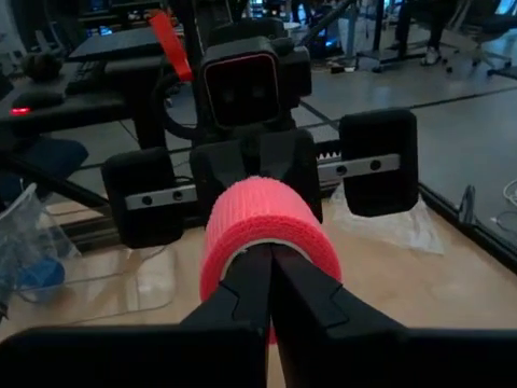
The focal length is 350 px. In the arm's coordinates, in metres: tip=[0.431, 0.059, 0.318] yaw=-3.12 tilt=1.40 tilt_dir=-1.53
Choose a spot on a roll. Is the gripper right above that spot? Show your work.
Roll: at (267, 237)
Where the gripper would land: (269, 255)
Offset right in the image ≈ 0.000 m
Offset up in the image ≈ 0.002 m
Image right, in the arm's axes = (cos(yaw), sin(yaw)) = (cos(-3.12), sin(-3.12)) = (-1.000, -0.022)
Image up, in the arm's axes = (-sin(yaw), cos(yaw)) = (0.022, -1.000)
Move = offset right * image right + offset up * image up = 0.000 * (-1.000, -0.022) + 0.002 * (0.022, -1.000) = (0.000, -0.002) m
Goal = tip + move = (0.431, 0.059) + (0.000, -0.002) = (0.431, 0.057) m
Distance to move = sqrt(0.000^2 + (-0.002)^2) = 0.002 m
Lined up (within 0.02 m)? 0.002 < 0.02, so yes
